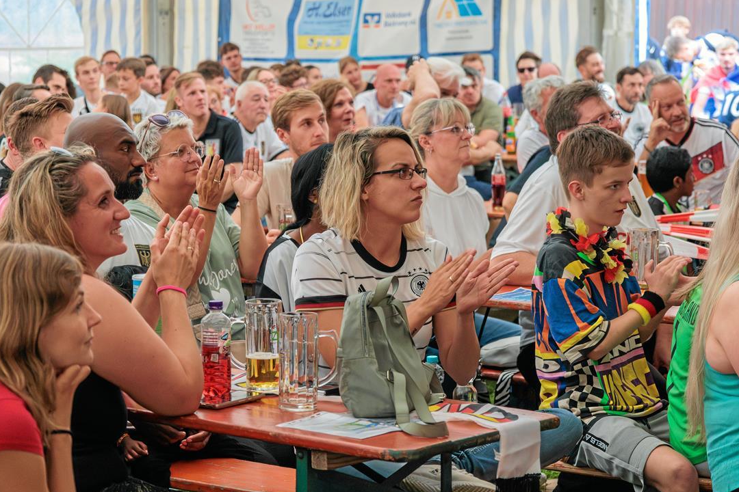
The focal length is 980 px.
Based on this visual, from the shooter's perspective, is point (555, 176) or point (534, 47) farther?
point (534, 47)

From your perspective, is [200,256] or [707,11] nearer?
[200,256]

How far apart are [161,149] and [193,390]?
1466 mm

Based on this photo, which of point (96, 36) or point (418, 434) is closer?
point (418, 434)

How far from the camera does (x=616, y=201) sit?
3.20 meters

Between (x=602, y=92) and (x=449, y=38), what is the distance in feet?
26.7

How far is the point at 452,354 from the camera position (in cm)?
306

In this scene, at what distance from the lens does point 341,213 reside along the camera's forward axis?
10.1ft

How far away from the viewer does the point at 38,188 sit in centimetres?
233

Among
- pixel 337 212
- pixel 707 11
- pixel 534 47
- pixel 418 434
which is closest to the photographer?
pixel 418 434

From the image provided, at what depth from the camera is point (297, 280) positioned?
2.99 metres

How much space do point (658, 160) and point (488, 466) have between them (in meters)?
2.86

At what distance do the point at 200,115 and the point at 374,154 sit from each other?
4.32 m

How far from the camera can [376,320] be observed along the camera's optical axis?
2.39 meters

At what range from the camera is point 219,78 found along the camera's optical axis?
1030 centimetres

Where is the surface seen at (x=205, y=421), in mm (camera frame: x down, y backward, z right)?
(421, -2343, -393)

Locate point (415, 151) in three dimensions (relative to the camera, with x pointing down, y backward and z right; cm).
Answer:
(-31, -322, 15)

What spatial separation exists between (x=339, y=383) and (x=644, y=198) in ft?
7.79

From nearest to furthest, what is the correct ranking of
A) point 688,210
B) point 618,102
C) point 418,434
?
point 418,434 < point 688,210 < point 618,102

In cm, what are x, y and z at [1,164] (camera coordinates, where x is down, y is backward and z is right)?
(-37, -437, -165)

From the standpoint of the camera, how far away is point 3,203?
297 cm

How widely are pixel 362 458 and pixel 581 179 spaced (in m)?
1.47

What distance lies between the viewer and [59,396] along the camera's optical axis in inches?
74.9
